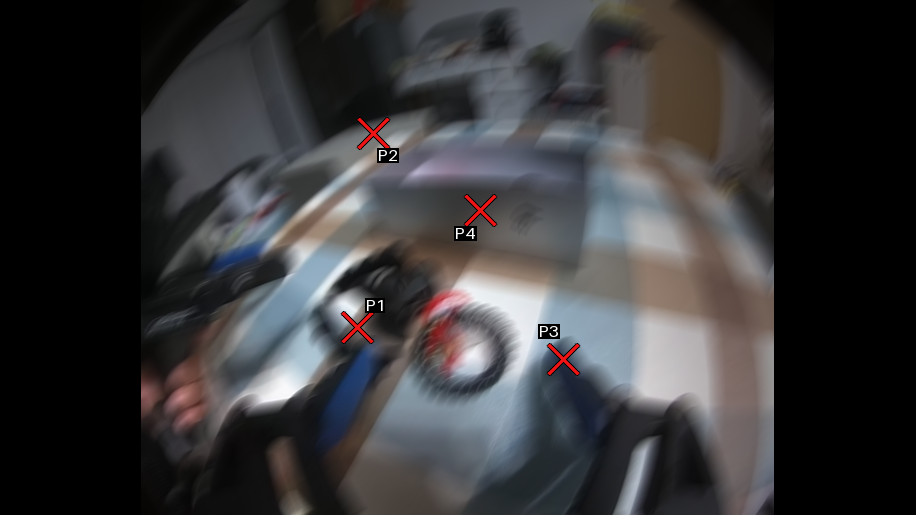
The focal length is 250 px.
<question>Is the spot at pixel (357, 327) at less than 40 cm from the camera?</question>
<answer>Yes</answer>
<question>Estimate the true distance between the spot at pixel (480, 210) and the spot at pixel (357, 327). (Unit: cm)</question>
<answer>Roughly 11.9 cm</answer>
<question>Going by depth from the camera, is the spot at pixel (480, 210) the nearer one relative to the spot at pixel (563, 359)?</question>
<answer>No</answer>
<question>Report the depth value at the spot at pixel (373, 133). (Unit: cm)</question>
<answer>Roughly 55.6 cm</answer>
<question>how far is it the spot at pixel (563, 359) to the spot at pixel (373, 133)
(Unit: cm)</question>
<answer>Roughly 64.4 cm</answer>
